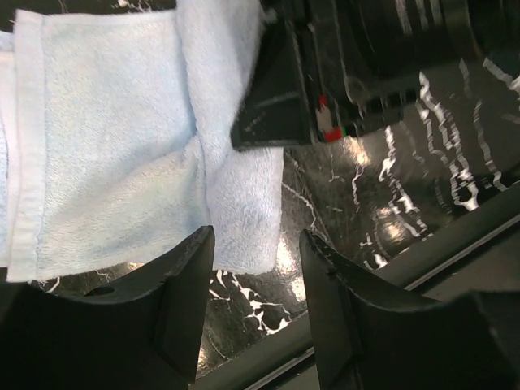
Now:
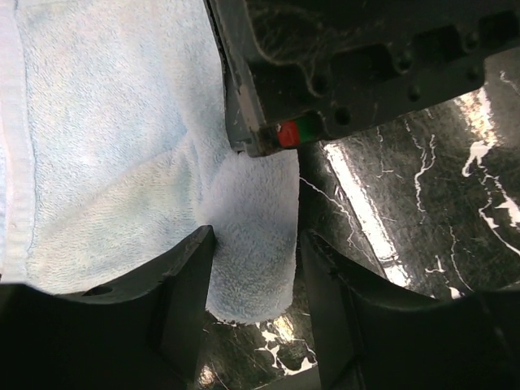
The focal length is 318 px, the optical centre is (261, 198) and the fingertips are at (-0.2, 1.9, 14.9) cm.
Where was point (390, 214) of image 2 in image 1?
[338, 206]
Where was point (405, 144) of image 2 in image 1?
[346, 159]
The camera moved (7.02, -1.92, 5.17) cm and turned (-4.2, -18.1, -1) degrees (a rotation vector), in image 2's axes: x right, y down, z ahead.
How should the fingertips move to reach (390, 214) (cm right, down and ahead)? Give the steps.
In image 1: (338, 206)
Lens distortion: small
Without the rotation = (338, 206) rotated by (4.2, 18.1, 1) degrees = (458, 184)
Shift in x = 458 - 390 = 68 px
Pixels from centre = 458 - 261 = 197 px
Depth = (focal length * move right - pixels from centre * move ahead) / shift = (318 * 7.02 - 197 * 5.17) / 68 = (2232.36 - 1018.49) / 68 = 1213.87 / 68 = 17.9 cm
Right of the camera = (x - centre x) * depth / focal length = (390 - 261) * 17.9 / 318 = 7.3 cm
Down from the camera = (y - centre y) * depth / focal length = (214 - 198) * 17.9 / 318 = 0.9 cm
Offset = (right, down, depth) - fingertips = (7.3, 0.9, 17.9) - (-0.2, 1.9, 14.9) = (7.5, -1.0, 3.0) cm
Between the fingers? no
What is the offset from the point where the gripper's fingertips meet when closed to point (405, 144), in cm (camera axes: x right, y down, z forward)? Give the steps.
In image 1: (346, 159)
Lens distortion: small
Without the rotation = (346, 159) rotated by (4.2, 18.1, 1) degrees = (471, 130)
Shift in x = 471 - 405 = 66 px
Pixels from centre = 471 - 261 = 210 px
Depth = (focal length * move right - pixels from centre * move ahead) / shift = (318 * 7.02 - 210 * 5.17) / 66 = (2232.36 - 1085.7) / 66 = 1146.66 / 66 = 17.4 cm
Right of the camera = (x - centre x) * depth / focal length = (405 - 261) * 17.4 / 318 = 7.9 cm
Down from the camera = (y - centre y) * depth / focal length = (144 - 198) * 17.4 / 318 = -3.0 cm
Offset = (right, down, depth) - fingertips = (7.9, -3.0, 17.4) - (-0.2, 1.9, 14.9) = (8.1, -4.9, 2.5) cm
Between the fingers? no
